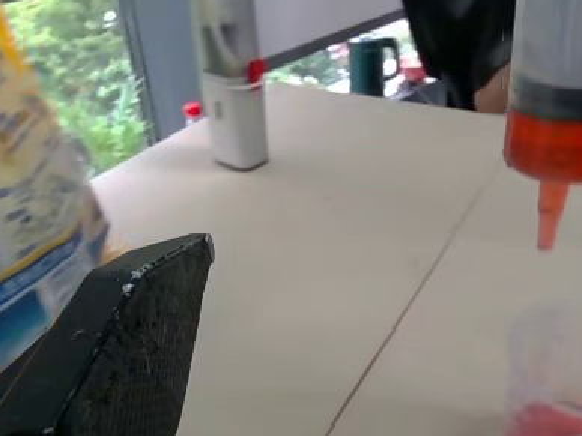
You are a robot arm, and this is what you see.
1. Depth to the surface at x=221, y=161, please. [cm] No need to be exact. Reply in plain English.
The camera's distance to the surface at x=221, y=161 comes out to 66 cm.
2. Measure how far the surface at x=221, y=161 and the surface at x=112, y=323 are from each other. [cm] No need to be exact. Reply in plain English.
The distance of the surface at x=221, y=161 from the surface at x=112, y=323 is about 60 cm.
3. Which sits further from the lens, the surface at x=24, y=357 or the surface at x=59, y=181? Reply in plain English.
For the surface at x=59, y=181 versus the surface at x=24, y=357, the deeper object is the surface at x=59, y=181.
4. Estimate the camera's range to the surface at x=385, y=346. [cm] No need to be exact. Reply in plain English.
The camera sees the surface at x=385, y=346 at a depth of 41 cm.
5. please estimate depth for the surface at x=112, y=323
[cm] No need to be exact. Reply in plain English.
Measured from the camera, the surface at x=112, y=323 is 7 cm away.
